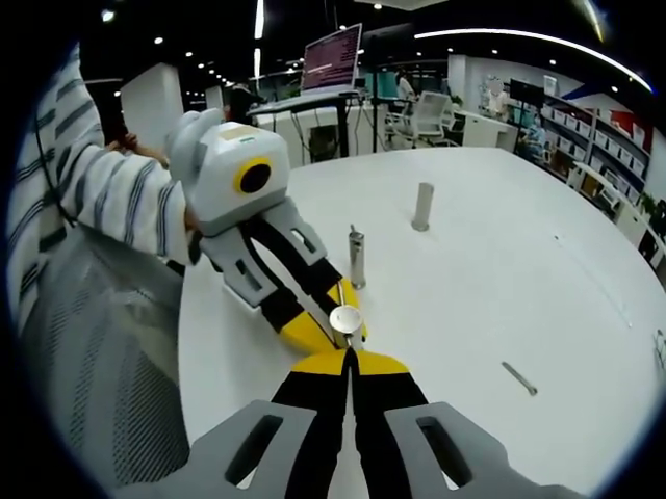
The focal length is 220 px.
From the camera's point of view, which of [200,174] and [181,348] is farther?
[181,348]

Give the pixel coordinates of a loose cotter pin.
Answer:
(519, 377)

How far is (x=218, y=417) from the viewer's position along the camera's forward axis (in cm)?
12.2

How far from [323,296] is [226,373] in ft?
0.383

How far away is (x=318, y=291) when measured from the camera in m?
0.155

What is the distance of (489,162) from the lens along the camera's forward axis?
552mm

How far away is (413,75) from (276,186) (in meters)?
6.191

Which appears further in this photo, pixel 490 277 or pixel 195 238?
pixel 490 277

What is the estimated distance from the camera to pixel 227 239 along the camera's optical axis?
141 millimetres

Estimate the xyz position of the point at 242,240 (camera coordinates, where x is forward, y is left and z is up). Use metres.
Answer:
(0.146, 0.072, 0.010)

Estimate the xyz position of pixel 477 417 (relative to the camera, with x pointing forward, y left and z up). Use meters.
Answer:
(0.113, -0.105, -0.128)

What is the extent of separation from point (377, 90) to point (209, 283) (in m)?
1.881

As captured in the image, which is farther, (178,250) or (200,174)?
(178,250)

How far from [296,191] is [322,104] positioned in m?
0.349

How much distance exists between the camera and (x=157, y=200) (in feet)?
0.462

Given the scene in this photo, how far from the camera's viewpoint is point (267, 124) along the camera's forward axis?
5.195 feet

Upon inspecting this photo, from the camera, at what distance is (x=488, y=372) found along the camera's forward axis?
0.461 feet

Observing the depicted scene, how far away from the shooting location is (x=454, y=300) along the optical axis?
0.202 m
